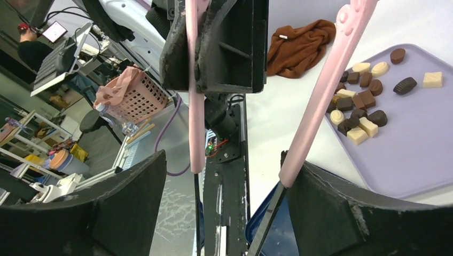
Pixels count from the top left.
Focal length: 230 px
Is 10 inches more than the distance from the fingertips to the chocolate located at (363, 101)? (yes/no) no
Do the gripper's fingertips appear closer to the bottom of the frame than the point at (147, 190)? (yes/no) No.
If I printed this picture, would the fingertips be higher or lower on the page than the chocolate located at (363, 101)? In the picture, the fingertips appear lower than the chocolate located at (363, 101).
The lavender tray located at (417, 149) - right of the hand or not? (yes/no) yes
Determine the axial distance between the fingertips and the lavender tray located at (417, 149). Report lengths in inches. I'd say 4.7 inches.
